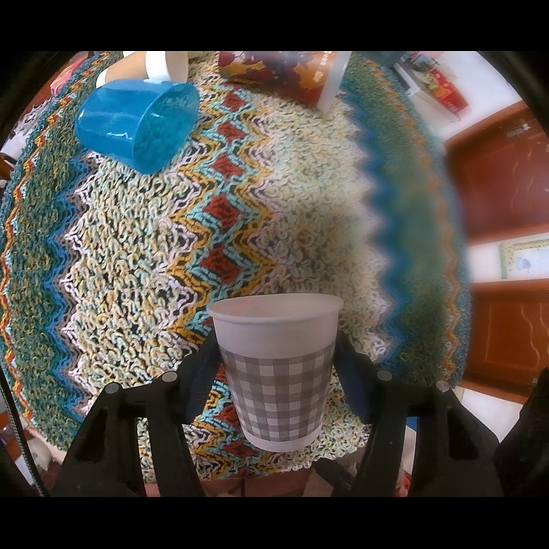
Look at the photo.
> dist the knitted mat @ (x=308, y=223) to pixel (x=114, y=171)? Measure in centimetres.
17.0
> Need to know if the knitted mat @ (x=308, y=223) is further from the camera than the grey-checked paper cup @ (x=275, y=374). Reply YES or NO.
YES.
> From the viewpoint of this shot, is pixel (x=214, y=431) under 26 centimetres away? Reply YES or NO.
YES.
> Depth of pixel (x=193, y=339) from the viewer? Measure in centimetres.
13.2
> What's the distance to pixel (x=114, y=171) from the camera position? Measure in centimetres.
11.9
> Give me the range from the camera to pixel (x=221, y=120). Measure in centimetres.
14.2
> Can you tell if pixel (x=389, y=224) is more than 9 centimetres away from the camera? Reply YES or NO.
YES.
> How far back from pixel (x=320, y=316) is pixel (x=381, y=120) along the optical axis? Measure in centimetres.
11.0
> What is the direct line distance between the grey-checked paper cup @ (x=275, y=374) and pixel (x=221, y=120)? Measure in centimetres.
19.4
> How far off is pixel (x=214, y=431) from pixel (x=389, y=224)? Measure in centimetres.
23.9
